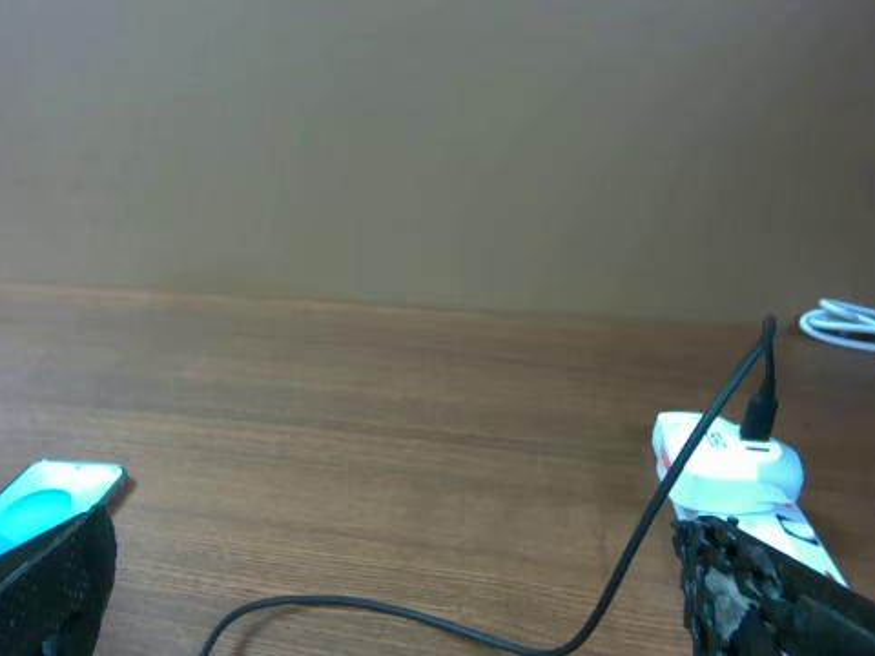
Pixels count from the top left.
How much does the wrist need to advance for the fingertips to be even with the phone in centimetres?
roughly 21.6cm
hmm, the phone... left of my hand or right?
left
